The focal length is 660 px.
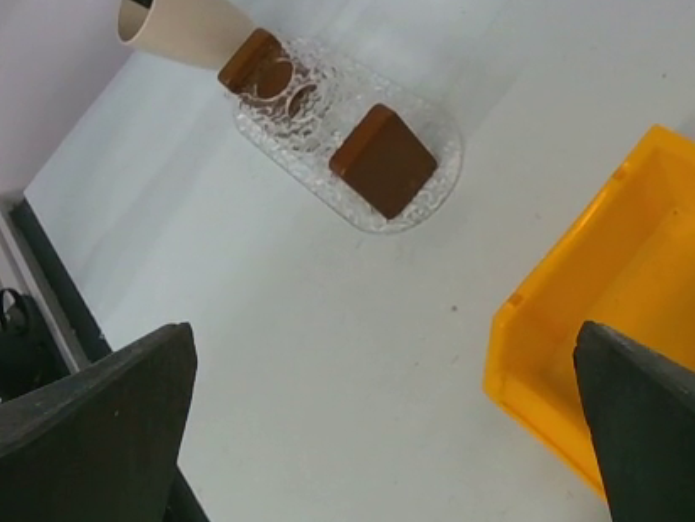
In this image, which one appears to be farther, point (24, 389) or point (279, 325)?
point (24, 389)

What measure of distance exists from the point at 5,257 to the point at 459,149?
58.1 cm

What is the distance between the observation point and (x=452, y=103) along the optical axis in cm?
53.3

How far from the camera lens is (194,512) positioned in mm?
526

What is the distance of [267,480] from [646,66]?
0.408 meters

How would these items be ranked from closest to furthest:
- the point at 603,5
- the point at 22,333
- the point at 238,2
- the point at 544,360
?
the point at 544,360 < the point at 603,5 < the point at 22,333 < the point at 238,2

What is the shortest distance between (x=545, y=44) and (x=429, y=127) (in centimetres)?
11.1

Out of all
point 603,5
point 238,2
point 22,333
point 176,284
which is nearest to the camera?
point 603,5

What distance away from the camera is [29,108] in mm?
851

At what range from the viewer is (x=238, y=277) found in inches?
23.22

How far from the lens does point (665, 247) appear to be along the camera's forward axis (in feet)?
1.306

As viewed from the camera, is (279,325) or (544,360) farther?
(279,325)

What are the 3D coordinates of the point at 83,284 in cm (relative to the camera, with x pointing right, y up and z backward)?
(-27.7, -2.5, -71.0)

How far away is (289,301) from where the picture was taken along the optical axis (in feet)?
1.802

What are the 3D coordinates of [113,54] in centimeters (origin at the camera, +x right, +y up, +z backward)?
(-30.1, 26.6, -87.0)

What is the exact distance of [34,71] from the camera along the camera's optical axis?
0.829 meters

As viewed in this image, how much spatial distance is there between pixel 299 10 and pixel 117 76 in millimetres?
281

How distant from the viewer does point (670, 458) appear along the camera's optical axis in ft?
0.320

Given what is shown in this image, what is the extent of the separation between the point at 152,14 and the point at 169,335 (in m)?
0.477

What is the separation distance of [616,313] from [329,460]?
8.80 inches

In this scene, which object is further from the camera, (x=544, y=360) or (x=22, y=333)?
(x=22, y=333)

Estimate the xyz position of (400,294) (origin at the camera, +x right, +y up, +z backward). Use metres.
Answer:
(0.040, -0.025, -0.493)

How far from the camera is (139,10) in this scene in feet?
1.932
